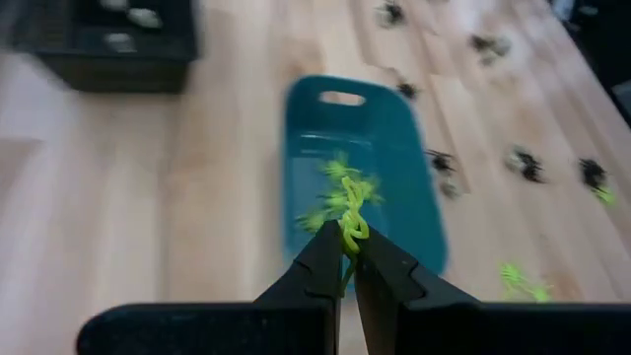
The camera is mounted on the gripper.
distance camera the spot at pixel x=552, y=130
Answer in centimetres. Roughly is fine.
Depth: 39cm.
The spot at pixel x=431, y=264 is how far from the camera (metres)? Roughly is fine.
The camera is 0.20m from the spot at pixel x=431, y=264.
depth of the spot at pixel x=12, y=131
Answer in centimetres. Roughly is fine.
Approximately 22cm.
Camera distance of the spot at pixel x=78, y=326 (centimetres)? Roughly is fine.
I'd say 18cm.
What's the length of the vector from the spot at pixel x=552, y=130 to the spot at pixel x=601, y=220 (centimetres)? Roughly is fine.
approx 12cm
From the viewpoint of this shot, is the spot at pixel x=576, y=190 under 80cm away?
Yes
